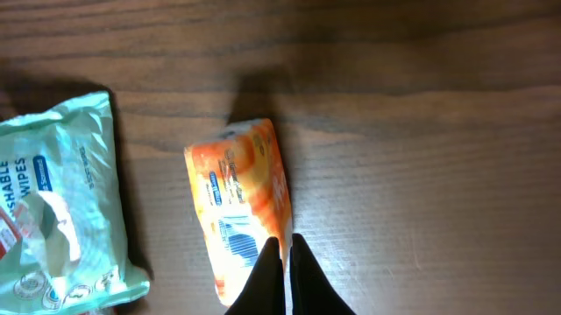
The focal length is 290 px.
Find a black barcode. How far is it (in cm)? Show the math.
Location: (238, 241)
Edge pixels: (224, 245), (252, 237)
Apparent span = sqrt((252 - 224)^2 + (245 - 237)^2) = 29 px
Real span ≈ 1.2 cm
Depth = focal length * real span / apparent span = 290 * 1.2 / 29 = 12.0 cm
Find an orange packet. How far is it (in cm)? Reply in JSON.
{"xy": [234, 163], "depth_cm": 10.7}
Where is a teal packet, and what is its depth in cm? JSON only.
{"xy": [68, 275], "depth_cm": 14.4}
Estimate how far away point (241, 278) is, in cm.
11.7
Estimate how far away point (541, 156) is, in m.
0.141
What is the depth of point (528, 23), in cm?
12.8
